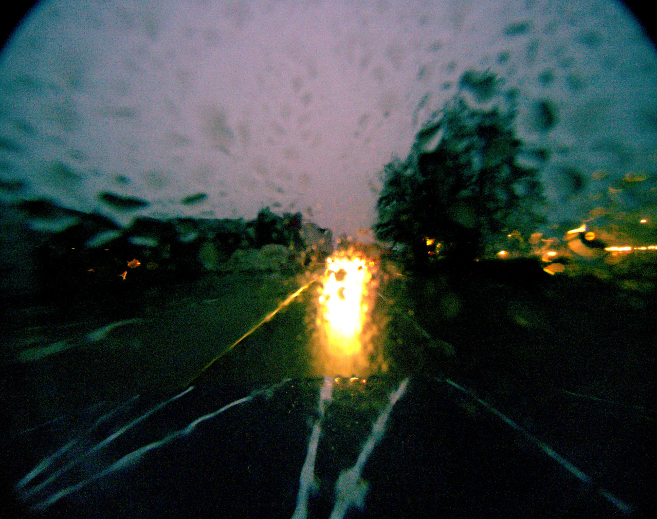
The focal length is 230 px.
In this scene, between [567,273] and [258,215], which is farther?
[258,215]

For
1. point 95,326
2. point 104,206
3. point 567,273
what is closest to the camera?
point 95,326

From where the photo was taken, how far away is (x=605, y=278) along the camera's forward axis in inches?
580

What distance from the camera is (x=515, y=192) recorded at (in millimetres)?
16779

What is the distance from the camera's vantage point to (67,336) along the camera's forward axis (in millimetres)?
4961

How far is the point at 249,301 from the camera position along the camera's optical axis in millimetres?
8920

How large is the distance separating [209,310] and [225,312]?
32.4 inches

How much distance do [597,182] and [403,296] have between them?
75.1ft

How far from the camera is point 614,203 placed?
18.5m

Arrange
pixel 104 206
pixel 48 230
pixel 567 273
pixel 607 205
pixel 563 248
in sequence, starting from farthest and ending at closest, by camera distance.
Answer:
pixel 563 248, pixel 104 206, pixel 607 205, pixel 567 273, pixel 48 230

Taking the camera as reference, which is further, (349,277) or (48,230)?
(349,277)

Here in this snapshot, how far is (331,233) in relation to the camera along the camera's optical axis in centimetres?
7184

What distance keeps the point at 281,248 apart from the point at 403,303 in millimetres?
27562

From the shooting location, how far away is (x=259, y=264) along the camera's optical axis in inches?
1200

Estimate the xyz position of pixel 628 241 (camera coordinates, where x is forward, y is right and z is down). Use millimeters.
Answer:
(18116, 23478, -1643)

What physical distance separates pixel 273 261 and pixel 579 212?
30.1 metres

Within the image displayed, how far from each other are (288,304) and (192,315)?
3322 mm

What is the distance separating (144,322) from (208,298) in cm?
351

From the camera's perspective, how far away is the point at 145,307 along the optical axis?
8.23 meters

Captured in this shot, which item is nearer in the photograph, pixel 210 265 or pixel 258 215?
pixel 210 265

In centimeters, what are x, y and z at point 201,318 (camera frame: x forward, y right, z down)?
(641, -355, 157)

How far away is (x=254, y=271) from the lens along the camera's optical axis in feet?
99.8

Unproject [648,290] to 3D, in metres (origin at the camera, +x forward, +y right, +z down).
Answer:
(10.45, 14.44, 1.26)
